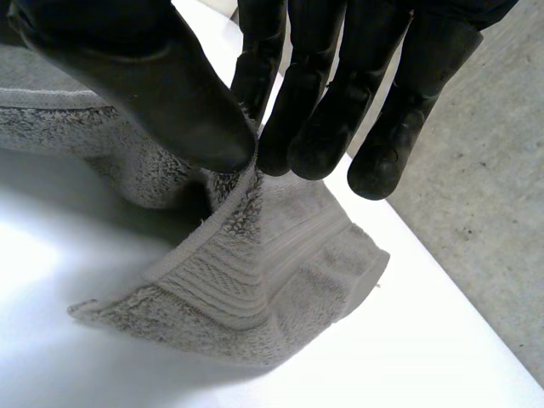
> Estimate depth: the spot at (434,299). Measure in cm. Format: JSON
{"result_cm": 48.5}
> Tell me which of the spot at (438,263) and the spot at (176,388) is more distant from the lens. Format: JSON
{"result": "spot at (438,263)"}
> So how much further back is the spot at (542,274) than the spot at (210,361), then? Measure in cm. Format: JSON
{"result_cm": 31.7}
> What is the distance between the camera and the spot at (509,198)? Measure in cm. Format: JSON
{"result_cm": 54.2}
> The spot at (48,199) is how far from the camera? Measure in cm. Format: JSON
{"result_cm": 20.6}
